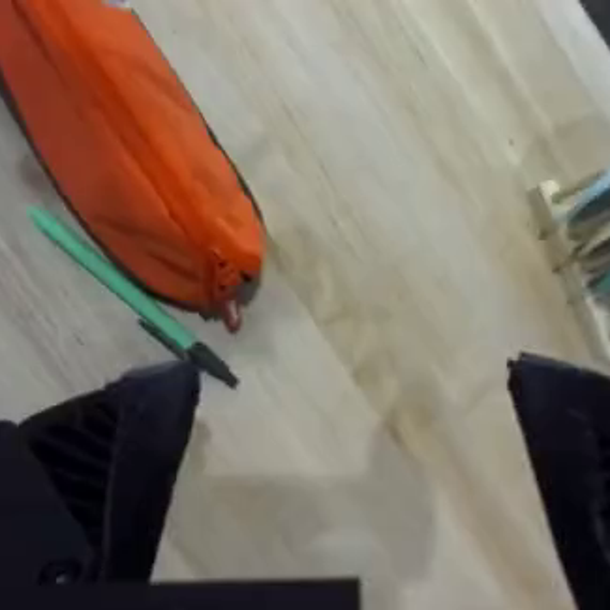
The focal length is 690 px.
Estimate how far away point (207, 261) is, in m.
0.327
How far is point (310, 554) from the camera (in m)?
0.395
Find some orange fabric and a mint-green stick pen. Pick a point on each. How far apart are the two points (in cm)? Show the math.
Orange fabric: pixel (136, 160), depth ~ 30.7 cm
Mint-green stick pen: pixel (160, 321), depth ~ 37.8 cm
Gap across the image ~ 7.2 cm
Depth gap = 37.8 - 30.7 = 7.1 cm
Total distance = sqrt(gap across the image**2 + depth gap**2) = sqrt(7.2**2 + 7.1**2) = 10.1 cm
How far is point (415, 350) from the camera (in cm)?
43.4
